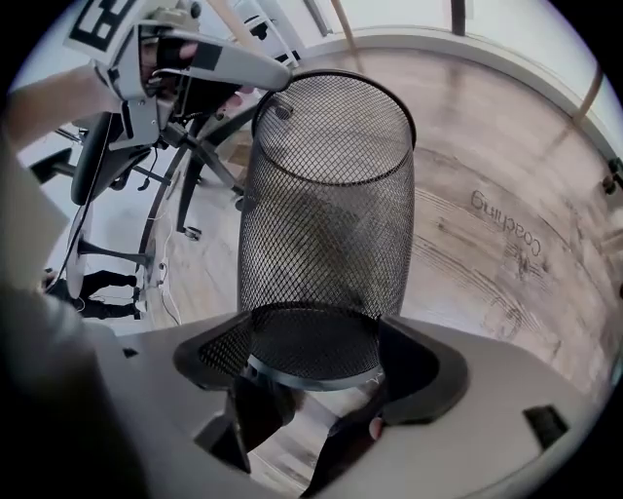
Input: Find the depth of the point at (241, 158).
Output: 530 mm
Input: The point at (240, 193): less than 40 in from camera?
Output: yes
